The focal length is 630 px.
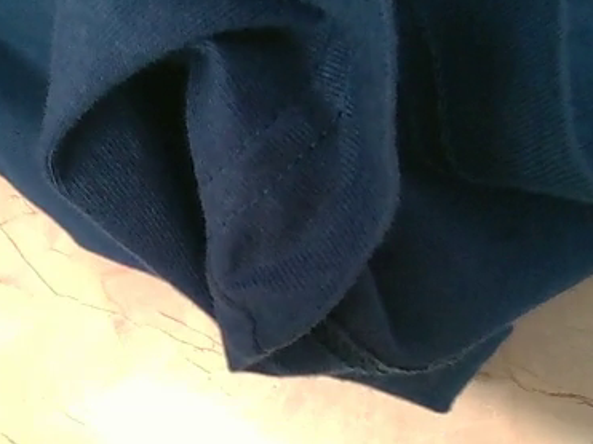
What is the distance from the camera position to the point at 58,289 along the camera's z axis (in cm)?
17.5

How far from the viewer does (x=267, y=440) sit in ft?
0.495

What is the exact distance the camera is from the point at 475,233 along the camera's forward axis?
11.7 cm

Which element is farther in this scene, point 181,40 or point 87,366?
point 87,366

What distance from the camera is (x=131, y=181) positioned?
0.087 meters

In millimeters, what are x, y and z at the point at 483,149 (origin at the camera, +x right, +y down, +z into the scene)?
(32, -12, 113)

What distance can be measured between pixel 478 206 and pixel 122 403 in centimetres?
10.7

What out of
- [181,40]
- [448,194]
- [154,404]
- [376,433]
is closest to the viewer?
[181,40]

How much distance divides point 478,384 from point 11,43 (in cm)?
14.7

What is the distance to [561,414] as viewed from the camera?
12.9 cm

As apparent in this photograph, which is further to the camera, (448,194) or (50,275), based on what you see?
(50,275)

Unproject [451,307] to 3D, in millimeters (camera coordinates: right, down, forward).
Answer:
(27, 15, 114)

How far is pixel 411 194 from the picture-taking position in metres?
0.119

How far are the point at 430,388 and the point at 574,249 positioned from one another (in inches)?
1.46

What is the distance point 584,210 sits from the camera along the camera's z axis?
0.380 ft

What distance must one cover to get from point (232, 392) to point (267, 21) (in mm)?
104

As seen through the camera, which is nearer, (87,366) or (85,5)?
(85,5)

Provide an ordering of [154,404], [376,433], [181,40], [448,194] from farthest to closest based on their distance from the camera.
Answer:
[154,404] → [376,433] → [448,194] → [181,40]

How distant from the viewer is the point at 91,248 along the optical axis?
165 mm

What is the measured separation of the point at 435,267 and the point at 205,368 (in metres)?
0.070

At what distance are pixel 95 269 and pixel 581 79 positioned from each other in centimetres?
12.5

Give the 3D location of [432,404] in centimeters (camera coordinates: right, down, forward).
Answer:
(2.7, 3.7, 12.8)

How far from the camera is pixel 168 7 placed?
2.92 inches
